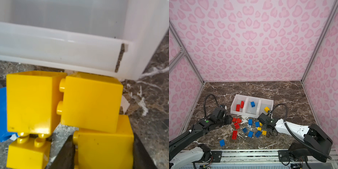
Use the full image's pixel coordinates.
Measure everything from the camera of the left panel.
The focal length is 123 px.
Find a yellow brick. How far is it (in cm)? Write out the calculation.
Position in the image: (103, 147)
Endpoints: (77, 147), (133, 147)
Apparent span = 133 − 77 = 56 px
Physical span ≈ 3.7 cm
Depth = focal length × physical span ÷ apparent span = 123 × 3.7 ÷ 56 = 8.1 cm
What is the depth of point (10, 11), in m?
0.10
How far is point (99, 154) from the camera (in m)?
0.08
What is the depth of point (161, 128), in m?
0.11
